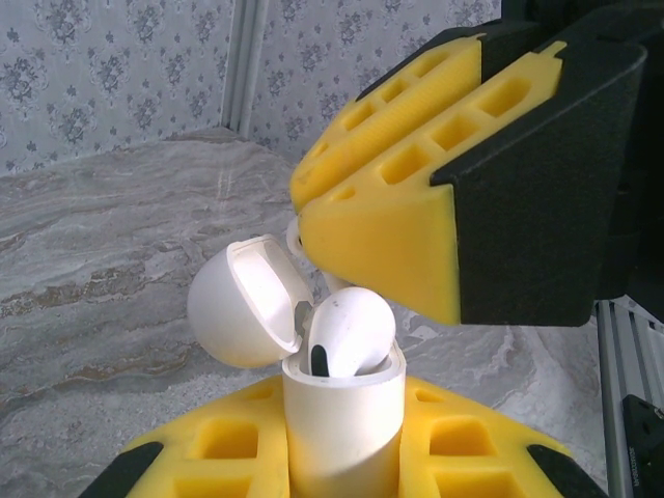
1. In terms of distance to the camera, which is greater: the white case at pixel (x=343, y=419) or the marble table at pixel (x=113, y=227)?
the marble table
2. Give me the depth of the lid at pixel (x=250, y=312). (in mm)
60 mm
3. Is pixel (x=366, y=198) more distant from the camera than 50 mm? Yes or no?
yes
4. does pixel (x=369, y=230) sit closer to the lens than pixel (x=186, y=144) does
Yes or no?
yes
